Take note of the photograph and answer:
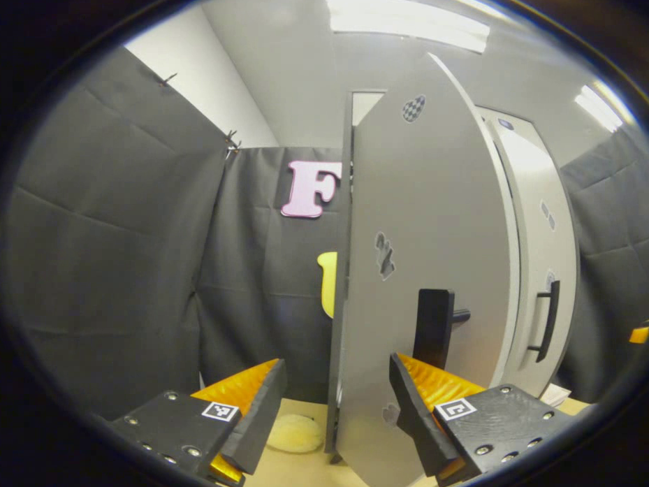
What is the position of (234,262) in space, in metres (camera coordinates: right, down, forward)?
(-0.404, 0.094, 0.940)

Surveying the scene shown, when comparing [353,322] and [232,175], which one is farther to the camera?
[232,175]

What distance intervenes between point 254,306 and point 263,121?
7.990 feet

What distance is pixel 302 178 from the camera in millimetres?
1071

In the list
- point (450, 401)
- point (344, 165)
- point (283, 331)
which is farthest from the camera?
point (283, 331)

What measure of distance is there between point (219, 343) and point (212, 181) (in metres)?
0.885

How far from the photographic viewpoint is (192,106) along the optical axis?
76.6 centimetres

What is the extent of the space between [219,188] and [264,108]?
6.183ft

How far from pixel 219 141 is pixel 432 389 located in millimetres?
1357

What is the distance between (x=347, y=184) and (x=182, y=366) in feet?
3.278

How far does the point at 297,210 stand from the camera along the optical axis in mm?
1023

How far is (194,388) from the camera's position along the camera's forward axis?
2.196ft

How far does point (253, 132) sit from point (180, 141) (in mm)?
1558

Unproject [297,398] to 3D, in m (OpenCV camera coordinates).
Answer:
(-0.137, 0.800, 0.783)

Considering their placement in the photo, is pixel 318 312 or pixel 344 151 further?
pixel 318 312

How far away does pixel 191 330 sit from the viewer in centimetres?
78.0

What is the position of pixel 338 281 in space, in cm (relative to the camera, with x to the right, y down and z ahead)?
(2.3, 7.1, 36.4)

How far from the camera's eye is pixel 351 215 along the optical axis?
392mm

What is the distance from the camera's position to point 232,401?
0.079 metres

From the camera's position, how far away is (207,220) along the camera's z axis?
0.965 meters

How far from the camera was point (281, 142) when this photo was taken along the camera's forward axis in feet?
9.172

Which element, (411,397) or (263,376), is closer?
(411,397)

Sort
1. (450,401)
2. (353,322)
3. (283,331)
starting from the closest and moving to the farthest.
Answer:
(450,401)
(353,322)
(283,331)
